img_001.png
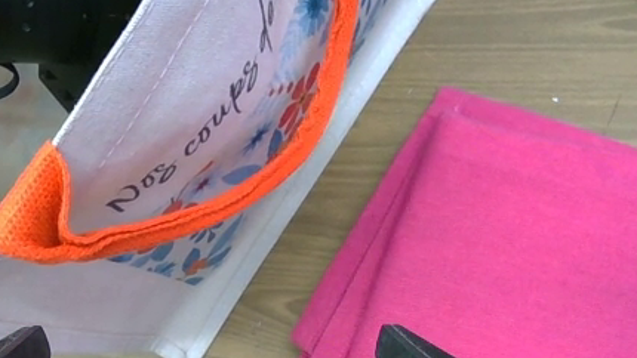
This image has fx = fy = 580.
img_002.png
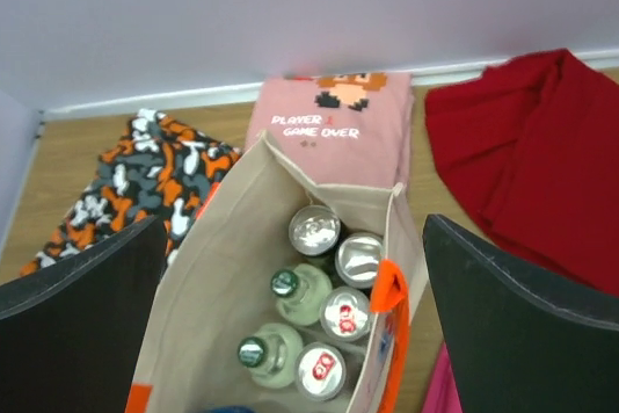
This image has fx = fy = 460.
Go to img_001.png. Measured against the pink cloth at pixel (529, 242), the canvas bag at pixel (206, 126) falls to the left in the image.
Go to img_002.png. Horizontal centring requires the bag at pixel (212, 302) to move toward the right.
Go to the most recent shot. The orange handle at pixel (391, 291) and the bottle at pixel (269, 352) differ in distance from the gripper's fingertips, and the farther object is the bottle.
